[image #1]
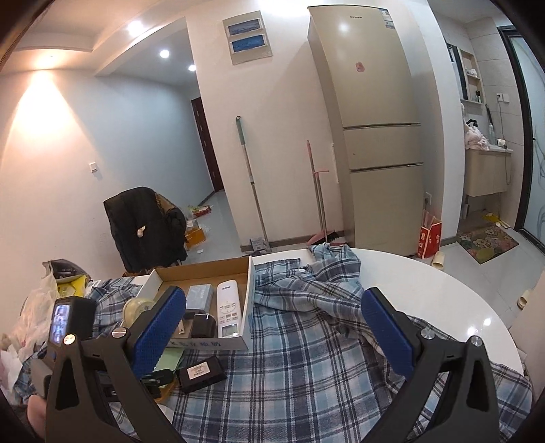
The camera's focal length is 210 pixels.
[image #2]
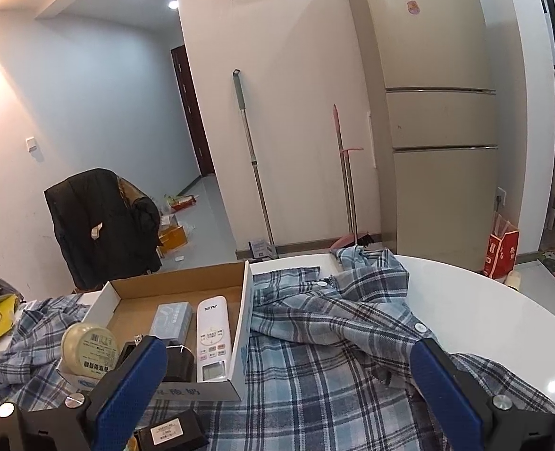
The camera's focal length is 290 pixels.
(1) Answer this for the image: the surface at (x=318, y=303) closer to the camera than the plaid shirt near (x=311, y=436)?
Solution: No.
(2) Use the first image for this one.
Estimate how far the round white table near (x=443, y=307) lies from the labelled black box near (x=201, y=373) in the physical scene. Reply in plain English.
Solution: Between the labelled black box near (x=201, y=373) and the round white table near (x=443, y=307), the distance is 0.369 meters.
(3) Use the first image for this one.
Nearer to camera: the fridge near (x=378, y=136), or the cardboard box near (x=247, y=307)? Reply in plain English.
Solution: Between the fridge near (x=378, y=136) and the cardboard box near (x=247, y=307), the one that comes first in depth is the cardboard box.
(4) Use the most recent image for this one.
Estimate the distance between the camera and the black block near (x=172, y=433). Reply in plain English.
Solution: The picture puts the black block near (x=172, y=433) at a depth of 0.194 meters.
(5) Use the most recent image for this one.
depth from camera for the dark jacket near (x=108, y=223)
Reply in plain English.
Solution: The camera sees the dark jacket near (x=108, y=223) at a depth of 1.352 meters.
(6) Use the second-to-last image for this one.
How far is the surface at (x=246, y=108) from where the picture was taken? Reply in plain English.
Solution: The range from the camera to the surface at (x=246, y=108) is 1.438 meters.
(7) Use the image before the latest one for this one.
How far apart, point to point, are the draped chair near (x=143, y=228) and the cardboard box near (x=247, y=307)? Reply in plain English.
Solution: Going straight from the draped chair near (x=143, y=228) to the cardboard box near (x=247, y=307) covers 1.411 meters.
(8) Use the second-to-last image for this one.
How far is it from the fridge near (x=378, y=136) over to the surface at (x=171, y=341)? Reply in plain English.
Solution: The straight-line distance between the fridge near (x=378, y=136) and the surface at (x=171, y=341) is 1.263 meters.
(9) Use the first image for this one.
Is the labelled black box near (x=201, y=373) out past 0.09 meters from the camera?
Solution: Yes.
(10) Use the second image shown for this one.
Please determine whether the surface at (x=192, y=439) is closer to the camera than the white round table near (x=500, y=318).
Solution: Yes.
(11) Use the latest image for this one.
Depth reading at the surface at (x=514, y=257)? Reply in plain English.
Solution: The surface at (x=514, y=257) has a depth from the camera of 1.190 meters.
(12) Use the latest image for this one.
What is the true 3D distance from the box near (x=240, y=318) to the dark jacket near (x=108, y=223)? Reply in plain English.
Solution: The box near (x=240, y=318) and the dark jacket near (x=108, y=223) are 1.371 meters apart.
